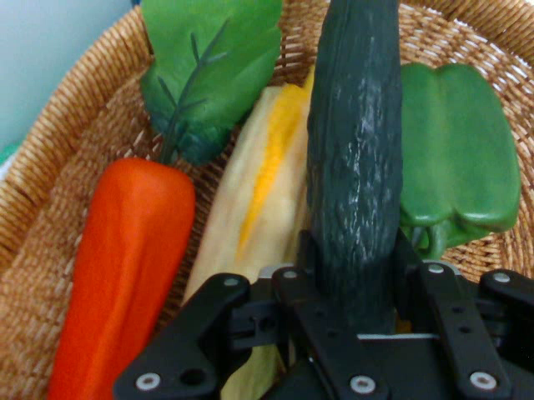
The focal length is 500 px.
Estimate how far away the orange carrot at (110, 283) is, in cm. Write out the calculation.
Physical span: about 4.0 cm
Edge pixels: (73, 273), (165, 299)
Span in the image = sqrt((165 - 73)^2 + (299 - 273)^2) = 96 px
Depth = focal length * physical span / span in the image = 500 * 4.0 / 96 = 20.8 cm
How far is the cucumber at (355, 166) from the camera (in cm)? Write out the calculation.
Physical span: about 3.3 cm
Edge pixels: (307, 166), (401, 166)
Span in the image = 401 - 307 = 94 px
Depth = focal length * physical span / span in the image = 500 * 3.3 / 94 = 17.6 cm
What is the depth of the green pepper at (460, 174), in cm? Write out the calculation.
Physical span: about 8.0 cm
Edge pixels: (460, 64), (460, 244)
Span in the image = 244 - 64 = 180 px
Depth = focal length * physical span / span in the image = 500 * 8.0 / 180 = 22.2 cm
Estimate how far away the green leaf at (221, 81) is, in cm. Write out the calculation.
Physical span: about 5.6 cm
Edge pixels: (141, 81), (267, 82)
Span in the image = sqrt((267 - 141)^2 + (82 - 81)^2) = 126 px
Depth = focal length * physical span / span in the image = 500 * 5.6 / 126 = 22.2 cm
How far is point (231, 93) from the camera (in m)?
0.227
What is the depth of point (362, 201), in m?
0.167
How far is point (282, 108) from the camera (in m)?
0.220
